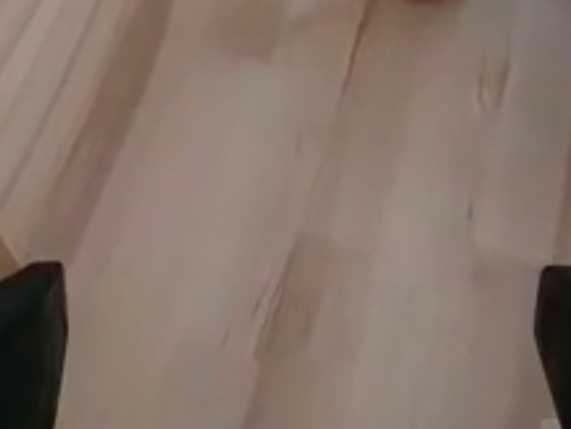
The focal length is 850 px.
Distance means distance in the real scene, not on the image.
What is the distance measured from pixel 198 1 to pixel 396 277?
0.708 feet

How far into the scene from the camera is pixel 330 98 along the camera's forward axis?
1.662 ft

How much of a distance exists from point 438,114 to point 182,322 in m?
0.193

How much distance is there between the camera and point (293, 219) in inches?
18.56

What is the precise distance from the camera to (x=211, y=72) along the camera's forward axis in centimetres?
51.0

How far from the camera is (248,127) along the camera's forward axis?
19.49 inches

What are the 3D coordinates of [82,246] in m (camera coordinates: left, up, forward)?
(0.110, -0.017, 0.458)

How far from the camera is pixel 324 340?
0.443m

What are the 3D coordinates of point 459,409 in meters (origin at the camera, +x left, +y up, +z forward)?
(-0.085, -0.096, 0.432)

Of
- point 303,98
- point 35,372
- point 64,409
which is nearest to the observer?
point 35,372

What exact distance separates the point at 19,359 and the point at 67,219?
39.1 cm

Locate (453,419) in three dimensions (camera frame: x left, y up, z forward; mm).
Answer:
(-82, -100, 430)

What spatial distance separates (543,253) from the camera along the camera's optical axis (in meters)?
0.470

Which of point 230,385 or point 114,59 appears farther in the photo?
point 114,59

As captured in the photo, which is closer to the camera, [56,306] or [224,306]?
[56,306]

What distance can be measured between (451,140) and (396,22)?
0.291ft

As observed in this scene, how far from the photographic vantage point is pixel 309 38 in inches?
20.63

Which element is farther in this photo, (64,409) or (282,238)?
(282,238)

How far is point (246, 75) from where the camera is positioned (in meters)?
0.510

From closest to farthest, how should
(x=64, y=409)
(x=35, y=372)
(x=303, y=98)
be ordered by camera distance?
(x=35, y=372)
(x=64, y=409)
(x=303, y=98)

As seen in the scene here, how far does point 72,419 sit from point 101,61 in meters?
0.214

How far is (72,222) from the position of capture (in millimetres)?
464
